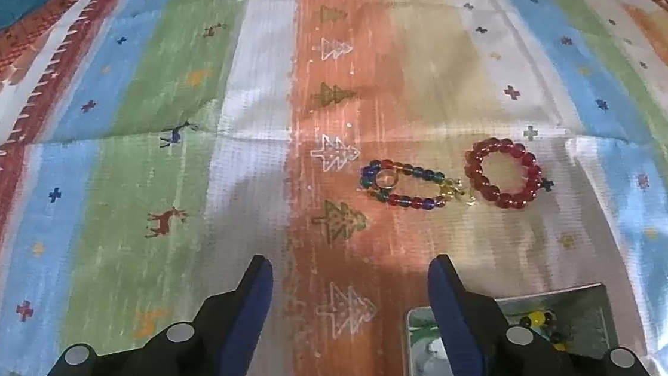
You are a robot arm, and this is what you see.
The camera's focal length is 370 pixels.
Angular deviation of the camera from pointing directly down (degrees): 30 degrees
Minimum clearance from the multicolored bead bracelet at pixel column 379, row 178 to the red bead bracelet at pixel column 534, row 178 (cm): 1.2 centimetres
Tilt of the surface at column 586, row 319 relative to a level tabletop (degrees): 88 degrees
